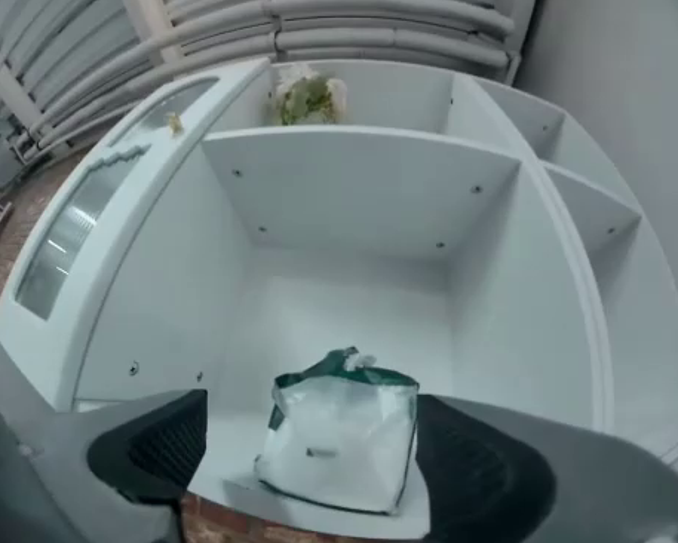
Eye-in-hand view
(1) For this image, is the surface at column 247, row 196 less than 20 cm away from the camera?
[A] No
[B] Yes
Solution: A
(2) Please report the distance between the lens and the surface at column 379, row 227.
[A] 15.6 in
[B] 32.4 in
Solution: A
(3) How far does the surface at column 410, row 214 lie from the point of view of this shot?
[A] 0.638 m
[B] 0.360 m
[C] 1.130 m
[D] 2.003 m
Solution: B
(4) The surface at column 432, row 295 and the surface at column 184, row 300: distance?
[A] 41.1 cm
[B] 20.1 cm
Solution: A
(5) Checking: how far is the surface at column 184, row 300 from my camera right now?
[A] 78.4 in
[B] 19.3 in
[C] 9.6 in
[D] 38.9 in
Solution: C
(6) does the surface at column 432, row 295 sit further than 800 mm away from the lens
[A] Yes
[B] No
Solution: B
